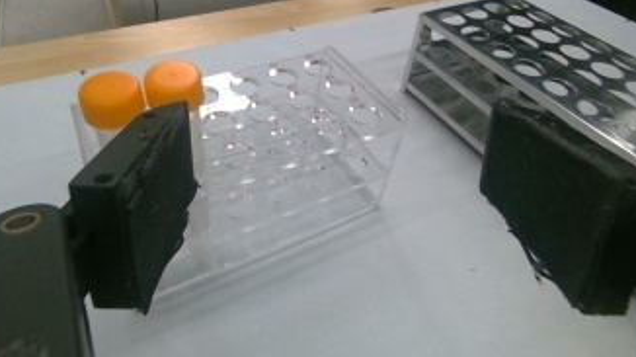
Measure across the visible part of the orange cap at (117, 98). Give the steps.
True span ≈ 1.9 cm
Opposite edges: (83, 107), (141, 92)
Span in pixels = √((141 - 83)² + (107 - 92)²) = 60 px
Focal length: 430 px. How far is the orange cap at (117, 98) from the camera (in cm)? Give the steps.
Depth = focal length × true span / span in pixels = 430 × 1.9 / 60 = 13.6 cm
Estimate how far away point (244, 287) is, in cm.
22.0
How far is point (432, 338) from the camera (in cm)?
20.8
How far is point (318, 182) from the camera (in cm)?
22.1
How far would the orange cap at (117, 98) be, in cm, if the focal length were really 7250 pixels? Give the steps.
Depth = focal length × true span / span in pixels = 7250 × 1.9 / 60 = 229.6 cm
